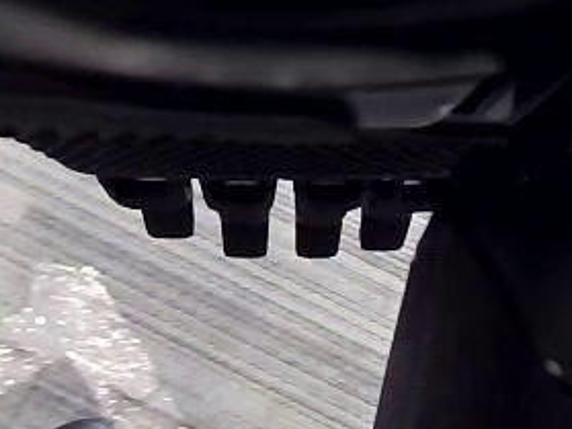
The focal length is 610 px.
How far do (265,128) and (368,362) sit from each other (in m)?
0.56

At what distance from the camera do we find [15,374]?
1.834ft

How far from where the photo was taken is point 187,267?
0.60 metres

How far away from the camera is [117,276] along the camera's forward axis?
58.9 cm

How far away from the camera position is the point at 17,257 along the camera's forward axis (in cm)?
58.8

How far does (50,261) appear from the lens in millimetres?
588

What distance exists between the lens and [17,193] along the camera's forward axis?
60.4cm

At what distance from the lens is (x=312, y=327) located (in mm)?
592

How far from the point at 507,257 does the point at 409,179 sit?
0.02m

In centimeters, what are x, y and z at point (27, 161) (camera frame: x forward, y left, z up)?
(61.2, 25.5, 5.1)

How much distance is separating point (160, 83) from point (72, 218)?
0.59m

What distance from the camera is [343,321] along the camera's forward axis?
597mm

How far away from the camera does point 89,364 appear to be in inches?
22.25

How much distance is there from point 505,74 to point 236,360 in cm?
55.4

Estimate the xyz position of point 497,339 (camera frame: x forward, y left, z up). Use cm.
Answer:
(4.9, -1.7, -1.0)

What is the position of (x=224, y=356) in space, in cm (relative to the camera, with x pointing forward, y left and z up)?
(57.7, 6.0, -13.7)

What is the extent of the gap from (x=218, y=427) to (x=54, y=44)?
559 mm
